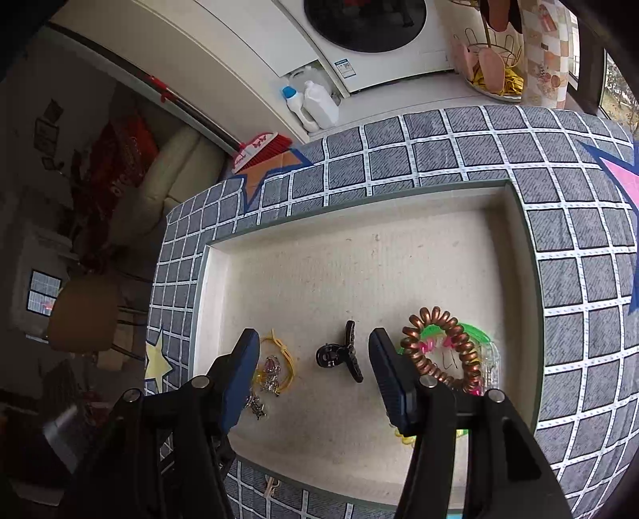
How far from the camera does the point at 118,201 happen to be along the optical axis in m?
1.386

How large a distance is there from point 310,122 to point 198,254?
40.91 inches

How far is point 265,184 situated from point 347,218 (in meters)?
0.139

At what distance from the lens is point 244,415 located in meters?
0.210

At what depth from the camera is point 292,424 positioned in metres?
0.180

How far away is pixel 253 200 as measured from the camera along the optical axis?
286mm

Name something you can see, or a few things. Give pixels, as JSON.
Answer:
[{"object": "brown spiral hair tie", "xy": [443, 347]}]

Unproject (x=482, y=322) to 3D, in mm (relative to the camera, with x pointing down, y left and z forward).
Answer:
(33, -111, 130)

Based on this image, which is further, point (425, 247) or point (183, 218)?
point (183, 218)

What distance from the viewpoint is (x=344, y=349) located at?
6.30 inches

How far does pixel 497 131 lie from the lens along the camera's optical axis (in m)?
0.147

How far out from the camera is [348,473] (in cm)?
14.4

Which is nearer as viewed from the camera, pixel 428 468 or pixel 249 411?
pixel 428 468

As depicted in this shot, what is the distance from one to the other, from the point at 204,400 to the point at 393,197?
0.159m

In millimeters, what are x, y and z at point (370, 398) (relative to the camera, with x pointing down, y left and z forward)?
(90, -41, 156)

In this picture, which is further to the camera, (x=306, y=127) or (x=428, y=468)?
(x=306, y=127)

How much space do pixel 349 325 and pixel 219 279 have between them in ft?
0.562

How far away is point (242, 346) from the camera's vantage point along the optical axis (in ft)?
0.327
